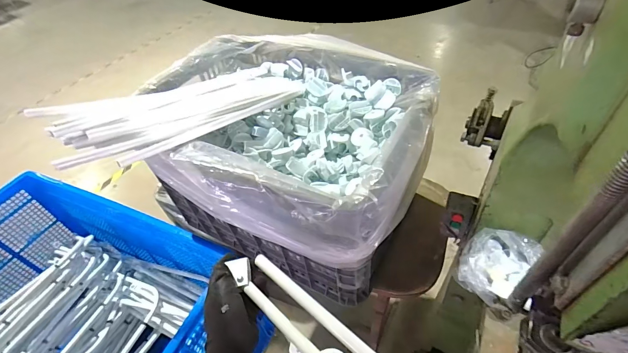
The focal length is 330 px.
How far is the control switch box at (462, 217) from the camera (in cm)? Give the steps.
Edge pixels: (470, 195), (458, 242)
Physical size ~ 9.6 cm
Apparent size = sqrt((470 - 458)**2 + (242 - 195)**2) = 49 px
Depth = focal length * physical size / apparent size = 330 * 9.6 / 49 = 64.7 cm
